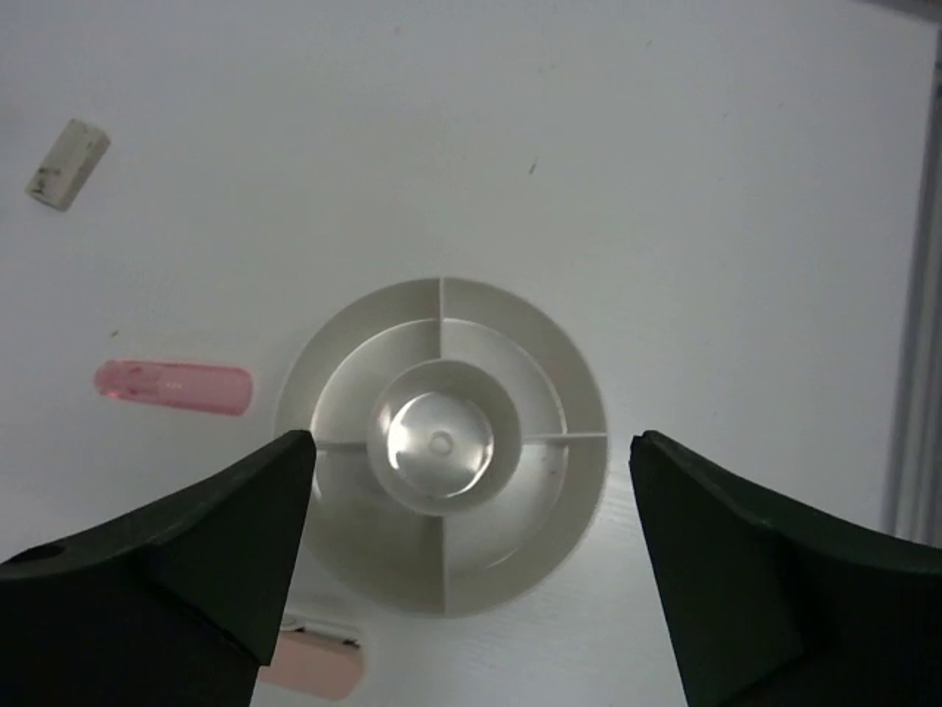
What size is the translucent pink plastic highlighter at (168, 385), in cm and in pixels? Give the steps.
Actual span ≈ 9.0 cm
Edges: (94, 378), (253, 393)
Span in the image = √((253 − 94)² + (393 − 378)²) = 160 px
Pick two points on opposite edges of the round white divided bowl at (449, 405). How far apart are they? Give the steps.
Actual span ≈ 14.5 cm
Edges: (406, 283), (487, 608)
Span in the image = √((487 − 406)² + (608 − 283)²) = 335 px
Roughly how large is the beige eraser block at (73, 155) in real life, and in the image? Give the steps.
Actual span ≈ 5.4 cm
Edges: (44, 202), (92, 127)
Span in the image = √((92 − 44)² + (202 − 127)²) = 89 px
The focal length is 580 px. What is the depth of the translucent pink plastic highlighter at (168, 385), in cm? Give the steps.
Depth = focal length × actual span / span in the image = 580 × 9.0 / 160 = 32.6 cm
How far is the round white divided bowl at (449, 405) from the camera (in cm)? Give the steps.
Depth = focal length × actual span / span in the image = 580 × 14.5 / 335 = 25.1 cm
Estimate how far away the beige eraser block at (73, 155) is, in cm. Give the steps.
Depth = focal length × actual span / span in the image = 580 × 5.4 / 89 = 35.2 cm
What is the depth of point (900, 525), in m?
0.378
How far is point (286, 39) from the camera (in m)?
0.381
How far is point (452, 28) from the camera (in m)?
0.395
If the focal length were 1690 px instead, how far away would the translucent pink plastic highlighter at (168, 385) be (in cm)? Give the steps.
Depth = focal length × actual span / span in the image = 1690 × 9.0 / 160 = 95.1 cm
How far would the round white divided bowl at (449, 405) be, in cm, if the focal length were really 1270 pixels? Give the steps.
Depth = focal length × actual span / span in the image = 1270 × 14.5 / 335 = 55.0 cm
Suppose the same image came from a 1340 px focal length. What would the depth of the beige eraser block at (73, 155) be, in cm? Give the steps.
Depth = focal length × actual span / span in the image = 1340 × 5.4 / 89 = 81.3 cm
